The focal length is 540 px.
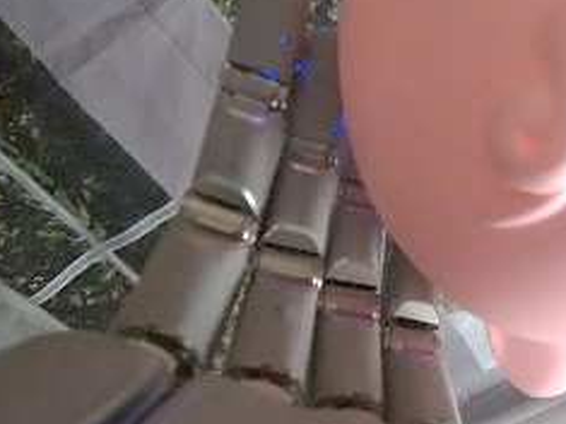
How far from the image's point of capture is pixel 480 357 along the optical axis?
66.7cm

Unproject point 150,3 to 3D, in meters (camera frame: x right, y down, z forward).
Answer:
(-0.098, -0.155, 0.517)

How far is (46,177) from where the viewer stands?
0.626m

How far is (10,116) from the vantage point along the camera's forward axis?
59.8cm

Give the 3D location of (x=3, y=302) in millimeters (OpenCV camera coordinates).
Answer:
(-293, 99, 707)

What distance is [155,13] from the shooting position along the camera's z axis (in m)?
0.520

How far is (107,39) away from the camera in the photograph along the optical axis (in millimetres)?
540

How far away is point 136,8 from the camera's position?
0.521 meters

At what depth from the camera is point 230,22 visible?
20.11 inches

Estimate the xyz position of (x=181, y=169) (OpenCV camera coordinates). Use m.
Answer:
(-0.090, -0.035, 0.593)

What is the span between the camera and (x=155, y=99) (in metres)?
0.559

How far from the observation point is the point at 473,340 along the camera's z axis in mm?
653
